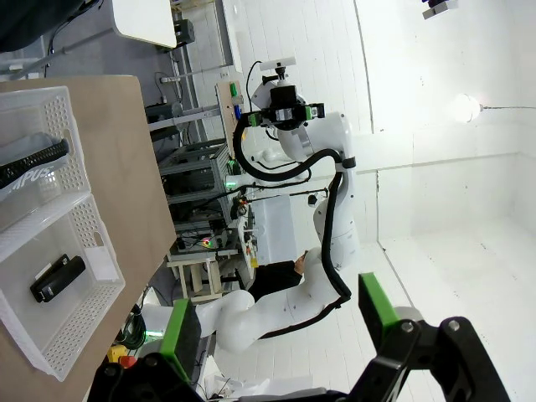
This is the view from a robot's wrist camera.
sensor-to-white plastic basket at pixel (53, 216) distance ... 15.8 inches
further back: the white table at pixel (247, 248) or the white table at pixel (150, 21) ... The white table at pixel (247, 248)
